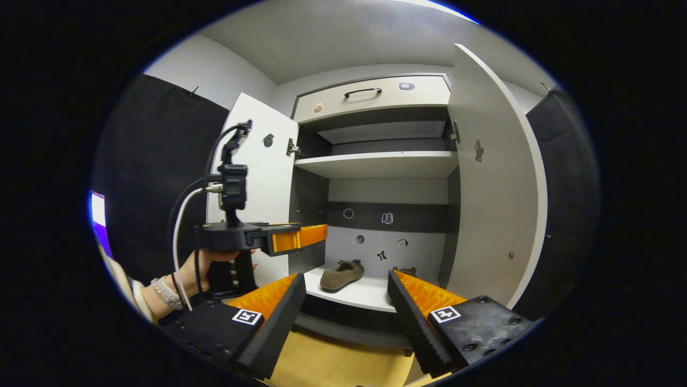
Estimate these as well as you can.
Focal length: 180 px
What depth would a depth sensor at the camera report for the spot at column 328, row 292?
~454 mm

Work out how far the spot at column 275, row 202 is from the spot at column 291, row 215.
~93 mm

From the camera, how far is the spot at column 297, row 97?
~546 mm

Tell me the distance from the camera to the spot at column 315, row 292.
~449 mm

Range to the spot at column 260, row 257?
~392 mm

